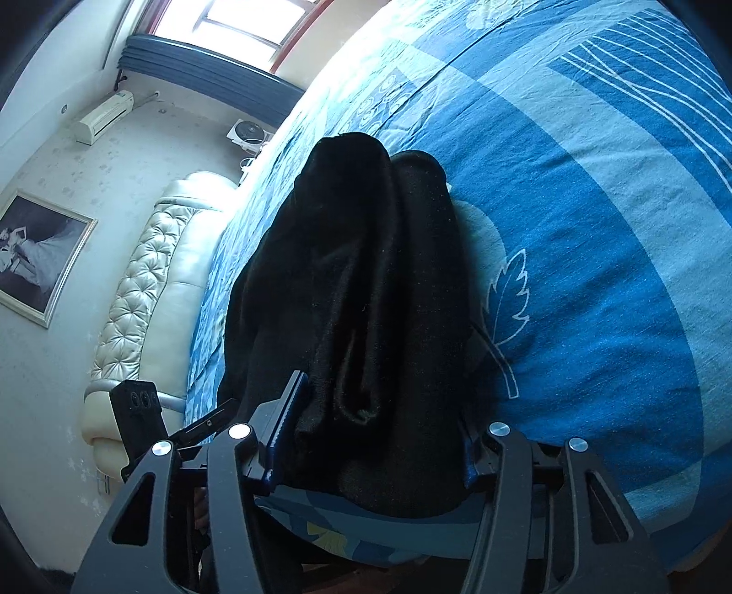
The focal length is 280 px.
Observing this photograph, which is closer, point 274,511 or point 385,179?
point 385,179

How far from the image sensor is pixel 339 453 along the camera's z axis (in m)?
0.106

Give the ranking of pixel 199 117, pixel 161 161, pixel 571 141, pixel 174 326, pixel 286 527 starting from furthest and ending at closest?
pixel 199 117 → pixel 161 161 → pixel 174 326 → pixel 286 527 → pixel 571 141

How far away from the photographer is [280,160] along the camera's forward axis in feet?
2.337

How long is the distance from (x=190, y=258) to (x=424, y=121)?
1.594m

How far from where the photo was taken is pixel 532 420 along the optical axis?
8.1cm

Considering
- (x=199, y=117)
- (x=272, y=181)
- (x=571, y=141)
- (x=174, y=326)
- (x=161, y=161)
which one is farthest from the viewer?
(x=199, y=117)

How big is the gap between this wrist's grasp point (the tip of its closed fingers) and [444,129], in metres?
0.172

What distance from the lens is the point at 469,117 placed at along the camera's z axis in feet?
0.482

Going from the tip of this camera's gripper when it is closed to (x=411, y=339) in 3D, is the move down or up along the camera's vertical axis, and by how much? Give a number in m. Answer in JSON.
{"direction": "up", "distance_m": 0.024}

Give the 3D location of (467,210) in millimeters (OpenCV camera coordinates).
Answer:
(51, -50, 133)

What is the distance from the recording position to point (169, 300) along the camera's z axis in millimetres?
1200

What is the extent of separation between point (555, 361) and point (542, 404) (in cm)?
1.6

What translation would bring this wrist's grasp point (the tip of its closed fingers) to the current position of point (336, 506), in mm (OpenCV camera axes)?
(-22, 91, 16)

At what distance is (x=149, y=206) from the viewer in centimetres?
153.9

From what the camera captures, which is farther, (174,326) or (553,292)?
(174,326)

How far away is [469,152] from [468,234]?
0.058 meters

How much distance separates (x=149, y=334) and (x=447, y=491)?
1.485 meters

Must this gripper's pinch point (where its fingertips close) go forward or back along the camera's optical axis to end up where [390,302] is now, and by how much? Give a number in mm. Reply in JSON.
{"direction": "back", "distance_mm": 21}

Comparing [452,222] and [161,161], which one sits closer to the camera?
[452,222]

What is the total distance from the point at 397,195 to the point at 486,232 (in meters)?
0.045

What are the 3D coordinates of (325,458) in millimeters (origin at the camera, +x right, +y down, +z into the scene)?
(-19, 65, 107)

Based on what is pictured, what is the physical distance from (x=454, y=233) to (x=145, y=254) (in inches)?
70.48

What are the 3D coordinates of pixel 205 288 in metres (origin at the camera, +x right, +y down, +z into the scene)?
(-0.893, -0.098, 1.339)

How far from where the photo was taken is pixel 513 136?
116 mm

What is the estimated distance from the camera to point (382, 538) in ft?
0.393

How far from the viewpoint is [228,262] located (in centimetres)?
94.0
